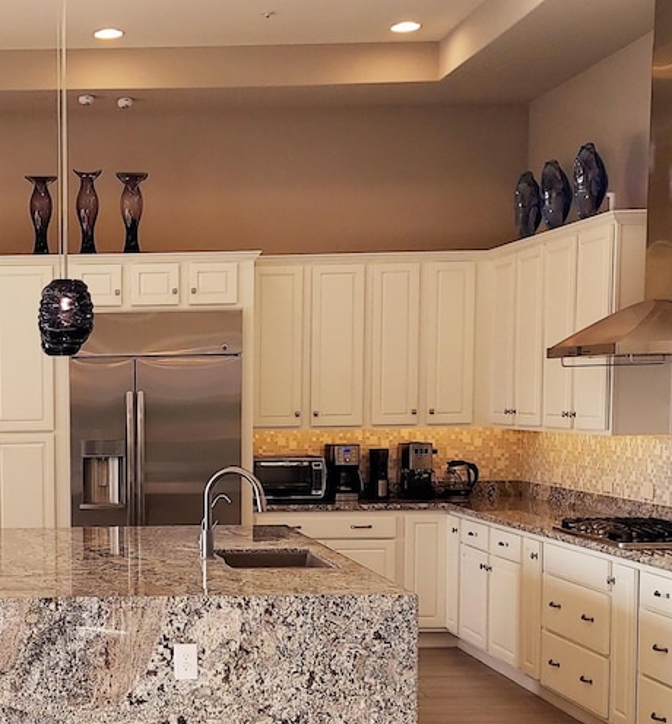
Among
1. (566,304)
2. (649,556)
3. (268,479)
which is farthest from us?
(268,479)

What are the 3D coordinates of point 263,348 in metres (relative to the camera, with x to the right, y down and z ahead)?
(-0.44, -0.08, 7.53)

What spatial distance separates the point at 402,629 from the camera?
13.2 feet

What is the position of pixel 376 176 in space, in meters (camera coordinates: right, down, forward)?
(0.26, -1.20, 8.02)

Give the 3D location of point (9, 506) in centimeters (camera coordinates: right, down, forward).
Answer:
(-194, 86, 733)

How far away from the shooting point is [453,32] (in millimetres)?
6987

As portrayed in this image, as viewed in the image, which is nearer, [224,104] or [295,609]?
[295,609]

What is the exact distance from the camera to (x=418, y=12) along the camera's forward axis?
6.60 meters

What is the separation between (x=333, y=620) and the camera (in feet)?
13.1

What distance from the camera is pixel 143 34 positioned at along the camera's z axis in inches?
274

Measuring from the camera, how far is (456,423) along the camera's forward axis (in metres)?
7.65

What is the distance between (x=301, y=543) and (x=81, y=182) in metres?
3.41

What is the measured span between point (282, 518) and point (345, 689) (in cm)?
329

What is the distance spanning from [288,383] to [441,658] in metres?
1.88

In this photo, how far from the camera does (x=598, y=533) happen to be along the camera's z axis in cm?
557

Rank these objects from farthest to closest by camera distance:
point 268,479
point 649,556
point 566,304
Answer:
point 268,479 > point 566,304 > point 649,556

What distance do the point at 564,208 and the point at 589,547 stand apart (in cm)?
218

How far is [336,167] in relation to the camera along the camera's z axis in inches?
315

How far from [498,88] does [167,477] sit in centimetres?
308

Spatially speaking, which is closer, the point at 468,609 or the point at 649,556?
the point at 649,556

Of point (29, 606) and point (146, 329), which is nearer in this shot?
point (29, 606)

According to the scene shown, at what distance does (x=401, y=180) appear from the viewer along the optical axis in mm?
8033

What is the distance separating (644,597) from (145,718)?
214cm
